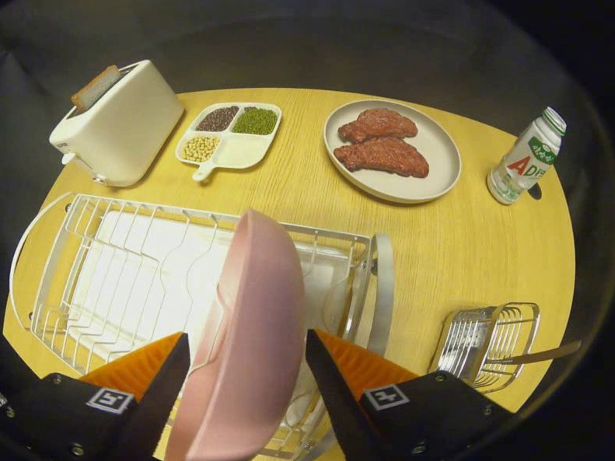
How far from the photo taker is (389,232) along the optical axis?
298mm

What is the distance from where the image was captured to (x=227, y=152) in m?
0.353

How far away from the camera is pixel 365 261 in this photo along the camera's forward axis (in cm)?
20.9

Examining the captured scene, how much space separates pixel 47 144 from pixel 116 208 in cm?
64.3

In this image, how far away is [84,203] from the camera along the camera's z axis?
265 mm

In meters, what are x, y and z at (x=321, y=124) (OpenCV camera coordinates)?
(0.030, -0.195, 0.382)

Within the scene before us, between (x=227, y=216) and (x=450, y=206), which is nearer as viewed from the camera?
(x=227, y=216)

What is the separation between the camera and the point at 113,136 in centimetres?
26.2

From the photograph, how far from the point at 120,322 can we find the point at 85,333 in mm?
85

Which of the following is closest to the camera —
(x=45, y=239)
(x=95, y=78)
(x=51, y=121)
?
(x=95, y=78)

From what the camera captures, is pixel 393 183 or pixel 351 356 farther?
pixel 393 183

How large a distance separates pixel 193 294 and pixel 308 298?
0.441 feet

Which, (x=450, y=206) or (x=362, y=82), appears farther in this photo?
(x=362, y=82)

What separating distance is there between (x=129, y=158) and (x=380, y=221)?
0.376 metres

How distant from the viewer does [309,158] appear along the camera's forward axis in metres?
0.352

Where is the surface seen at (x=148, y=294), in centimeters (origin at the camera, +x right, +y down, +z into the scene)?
(-19.7, 9.5, 26.9)

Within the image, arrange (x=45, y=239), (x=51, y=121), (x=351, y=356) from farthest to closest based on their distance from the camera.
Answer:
(x=51, y=121), (x=45, y=239), (x=351, y=356)

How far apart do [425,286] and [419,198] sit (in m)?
0.117

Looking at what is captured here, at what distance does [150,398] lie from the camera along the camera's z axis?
0.064 m

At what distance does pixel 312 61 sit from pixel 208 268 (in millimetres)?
447

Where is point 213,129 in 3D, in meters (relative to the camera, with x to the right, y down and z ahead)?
(-0.150, -0.199, 0.378)

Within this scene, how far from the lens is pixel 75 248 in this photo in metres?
0.298

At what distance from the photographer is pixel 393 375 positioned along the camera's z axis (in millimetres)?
92
